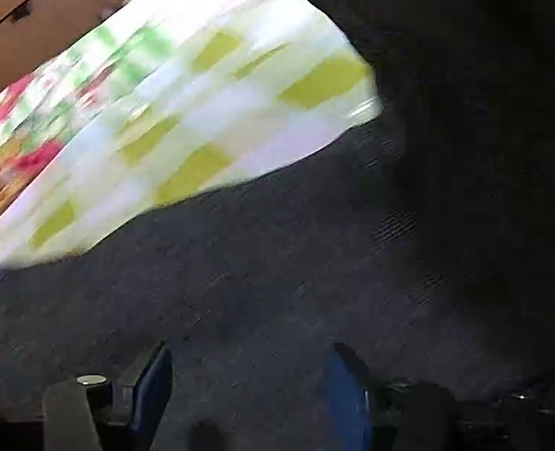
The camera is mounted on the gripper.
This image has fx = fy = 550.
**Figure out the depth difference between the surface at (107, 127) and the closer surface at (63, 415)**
46 cm

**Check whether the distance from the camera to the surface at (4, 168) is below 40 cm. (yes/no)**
no

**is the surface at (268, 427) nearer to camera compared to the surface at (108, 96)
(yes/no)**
yes

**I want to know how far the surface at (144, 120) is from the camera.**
49 cm

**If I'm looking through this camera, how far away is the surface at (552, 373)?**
13 cm

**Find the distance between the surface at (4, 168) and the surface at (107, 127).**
20 cm

